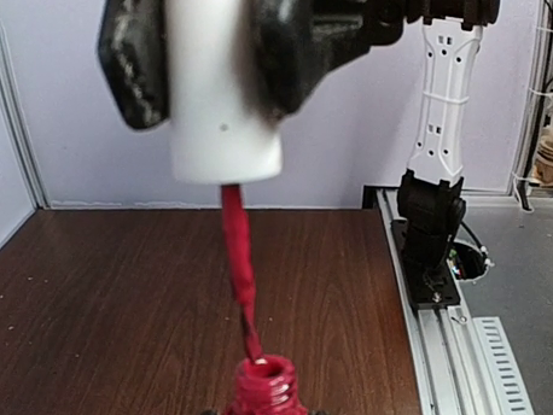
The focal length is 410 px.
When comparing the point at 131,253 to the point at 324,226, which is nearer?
the point at 131,253

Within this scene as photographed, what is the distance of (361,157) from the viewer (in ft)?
2.42

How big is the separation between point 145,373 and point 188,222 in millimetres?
322

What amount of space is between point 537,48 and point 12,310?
3.155 ft

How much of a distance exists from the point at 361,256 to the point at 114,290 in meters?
0.37

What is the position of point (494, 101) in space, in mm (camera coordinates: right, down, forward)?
(394, -192, 648)

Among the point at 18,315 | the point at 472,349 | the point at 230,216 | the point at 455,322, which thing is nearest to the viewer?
the point at 230,216

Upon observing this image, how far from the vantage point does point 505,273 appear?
21.15 inches

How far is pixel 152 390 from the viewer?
0.41 meters

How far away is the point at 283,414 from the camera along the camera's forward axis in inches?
2.69

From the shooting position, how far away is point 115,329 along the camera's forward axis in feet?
1.59

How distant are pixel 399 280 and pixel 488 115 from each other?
36.3 centimetres

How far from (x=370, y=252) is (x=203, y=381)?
31.7cm

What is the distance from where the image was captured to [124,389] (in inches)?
16.03

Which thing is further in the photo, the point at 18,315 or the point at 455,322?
the point at 18,315

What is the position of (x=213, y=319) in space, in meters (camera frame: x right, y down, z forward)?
(-0.081, 0.143, 0.503)

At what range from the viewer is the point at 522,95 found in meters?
0.64

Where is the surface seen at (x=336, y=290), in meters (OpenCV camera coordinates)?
(0.081, 0.111, 0.539)

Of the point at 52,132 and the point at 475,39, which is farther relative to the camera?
the point at 52,132

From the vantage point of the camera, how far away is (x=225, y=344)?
1.525ft

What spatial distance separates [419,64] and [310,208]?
0.32 meters

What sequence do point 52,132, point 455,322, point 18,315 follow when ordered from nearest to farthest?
1. point 455,322
2. point 18,315
3. point 52,132

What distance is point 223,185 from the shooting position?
60mm
